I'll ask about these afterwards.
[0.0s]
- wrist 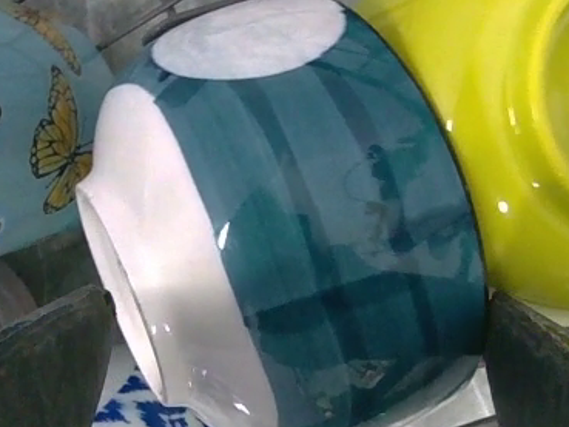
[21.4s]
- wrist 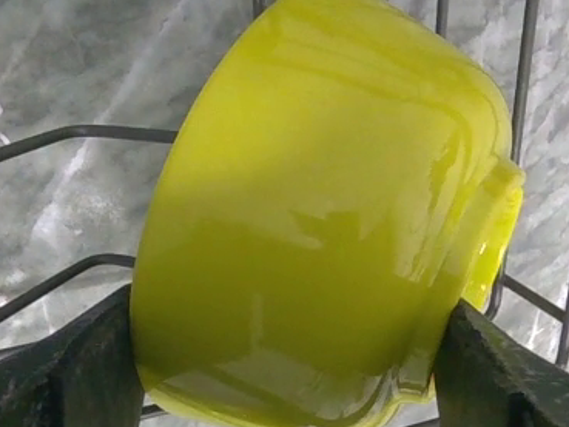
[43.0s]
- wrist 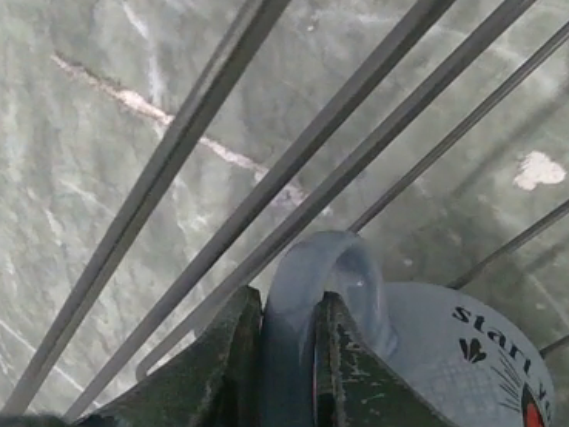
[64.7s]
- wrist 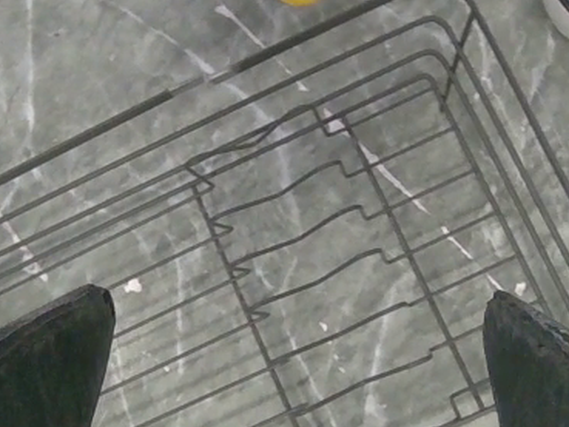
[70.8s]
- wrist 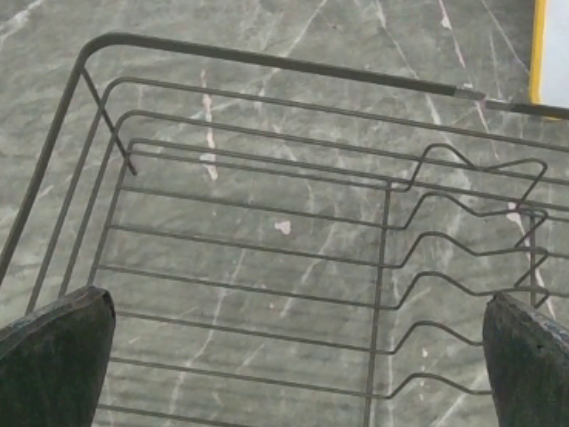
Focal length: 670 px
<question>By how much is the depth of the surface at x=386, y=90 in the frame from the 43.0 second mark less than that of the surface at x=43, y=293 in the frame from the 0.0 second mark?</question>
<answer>11.3 cm</answer>
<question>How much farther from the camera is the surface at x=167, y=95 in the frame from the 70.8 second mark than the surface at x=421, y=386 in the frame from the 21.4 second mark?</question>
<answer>41.8 cm</answer>
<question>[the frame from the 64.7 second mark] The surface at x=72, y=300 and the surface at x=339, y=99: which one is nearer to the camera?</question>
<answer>the surface at x=72, y=300</answer>
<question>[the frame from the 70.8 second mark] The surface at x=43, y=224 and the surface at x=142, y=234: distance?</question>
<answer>7.2 cm</answer>
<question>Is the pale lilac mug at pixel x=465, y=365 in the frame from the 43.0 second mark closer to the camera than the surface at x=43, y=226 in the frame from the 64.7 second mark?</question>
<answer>yes</answer>
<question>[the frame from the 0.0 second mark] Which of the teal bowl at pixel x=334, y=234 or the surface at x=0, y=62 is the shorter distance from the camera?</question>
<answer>the teal bowl at pixel x=334, y=234</answer>
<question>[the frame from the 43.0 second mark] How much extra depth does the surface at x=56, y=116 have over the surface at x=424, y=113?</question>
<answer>6.2 cm</answer>
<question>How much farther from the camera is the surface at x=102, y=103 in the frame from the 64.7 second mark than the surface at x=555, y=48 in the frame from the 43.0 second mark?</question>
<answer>34.2 cm</answer>
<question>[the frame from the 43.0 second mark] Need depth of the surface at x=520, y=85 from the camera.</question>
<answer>16.2 cm</answer>
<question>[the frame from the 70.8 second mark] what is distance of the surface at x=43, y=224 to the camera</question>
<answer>49.1 cm</answer>
